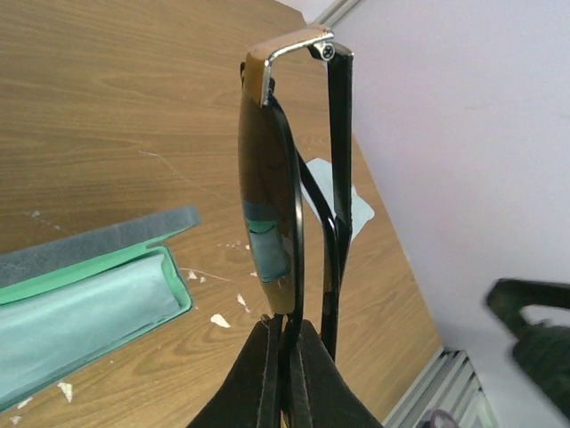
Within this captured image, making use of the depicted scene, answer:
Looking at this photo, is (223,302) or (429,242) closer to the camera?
(223,302)

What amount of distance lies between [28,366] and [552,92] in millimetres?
700

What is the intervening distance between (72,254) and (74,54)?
0.24 metres

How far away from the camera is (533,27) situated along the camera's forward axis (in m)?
0.52

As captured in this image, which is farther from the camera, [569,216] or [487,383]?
[487,383]

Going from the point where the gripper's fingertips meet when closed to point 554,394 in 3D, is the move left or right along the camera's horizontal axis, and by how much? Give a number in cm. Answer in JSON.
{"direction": "right", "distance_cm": 8.6}

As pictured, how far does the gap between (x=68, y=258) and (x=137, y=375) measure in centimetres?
13.0

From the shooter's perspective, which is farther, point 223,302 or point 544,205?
point 544,205

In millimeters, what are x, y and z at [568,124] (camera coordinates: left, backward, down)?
(-420, -510, -138)

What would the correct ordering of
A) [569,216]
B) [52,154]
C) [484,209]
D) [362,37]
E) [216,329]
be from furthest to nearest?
[362,37]
[484,209]
[569,216]
[216,329]
[52,154]

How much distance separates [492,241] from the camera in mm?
598

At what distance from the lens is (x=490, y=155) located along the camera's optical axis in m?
0.58

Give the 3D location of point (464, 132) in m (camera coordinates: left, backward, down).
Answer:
(-0.314, -0.603, -0.148)

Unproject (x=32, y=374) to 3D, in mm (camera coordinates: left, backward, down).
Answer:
(167, -230, 104)

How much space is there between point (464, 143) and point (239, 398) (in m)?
0.66

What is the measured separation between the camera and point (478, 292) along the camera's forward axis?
0.63m

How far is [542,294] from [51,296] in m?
0.30

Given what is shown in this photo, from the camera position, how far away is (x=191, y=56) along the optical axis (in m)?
0.45

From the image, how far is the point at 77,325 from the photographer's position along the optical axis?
0.852 ft

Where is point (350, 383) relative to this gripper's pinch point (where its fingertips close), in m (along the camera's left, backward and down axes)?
(-0.083, -0.340, 0.174)

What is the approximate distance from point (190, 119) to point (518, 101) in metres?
0.50

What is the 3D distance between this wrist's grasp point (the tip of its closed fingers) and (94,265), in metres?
0.22

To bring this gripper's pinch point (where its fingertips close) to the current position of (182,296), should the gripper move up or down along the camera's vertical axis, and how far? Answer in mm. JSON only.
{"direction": "down", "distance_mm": 36}

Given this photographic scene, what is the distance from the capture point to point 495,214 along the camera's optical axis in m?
0.59

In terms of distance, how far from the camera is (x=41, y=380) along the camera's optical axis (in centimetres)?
23.0

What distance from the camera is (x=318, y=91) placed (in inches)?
25.22

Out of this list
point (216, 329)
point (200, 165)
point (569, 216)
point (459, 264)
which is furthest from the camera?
point (459, 264)
